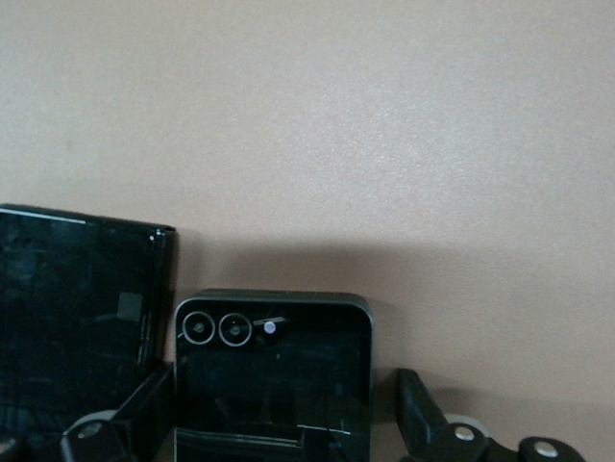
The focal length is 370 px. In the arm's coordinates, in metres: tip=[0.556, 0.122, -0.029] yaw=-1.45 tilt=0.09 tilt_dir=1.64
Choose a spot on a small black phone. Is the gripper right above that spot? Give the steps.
Small black phone: at (274, 380)
Where the gripper would land: (287, 376)
Gap right in the image ≈ 0.002 m
Gap up in the image ≈ 0.015 m
Image right, in the arm's axes = (cos(yaw), sin(yaw)) = (cos(-1.45), sin(-1.45)) = (0.121, -0.993)
Image up, in the arm's axes = (-sin(yaw), cos(yaw)) = (0.993, 0.121)
Move = gap right · image right + gap up · image up = 0.002 · (0.121, -0.993) + 0.015 · (0.993, 0.121) = (0.015, 0.000) m
Target = tip + move = (0.556, 0.122) + (0.015, 0.000) = (0.571, 0.122) m
Length of the move = √(0.015² + 0.000²) = 0.015 m
Lined up (within 0.02 m)? 0.015 < 0.02, so yes
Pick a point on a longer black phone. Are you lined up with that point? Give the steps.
Longer black phone: at (78, 319)
Where the gripper would land: (287, 376)
Gap right in the image ≈ -0.073 m
Gap up in the image ≈ 0.034 m
Image right, in the arm's axes = (cos(yaw), sin(yaw)) = (cos(-1.45), sin(-1.45)) = (0.121, -0.993)
Image up, in the arm's axes = (-sin(yaw), cos(yaw)) = (0.993, 0.121)
Move = gap right · image right + gap up · image up = -0.073 · (0.121, -0.993) + 0.034 · (0.993, 0.121) = (0.025, 0.077) m
Target = tip + move = (0.556, 0.122) + (0.025, 0.077) = (0.581, 0.199) m
Length of the move = √(0.025² + 0.077²) = 0.081 m
Lined up (within 0.02 m)? 0.081 ≥ 0.02, so no
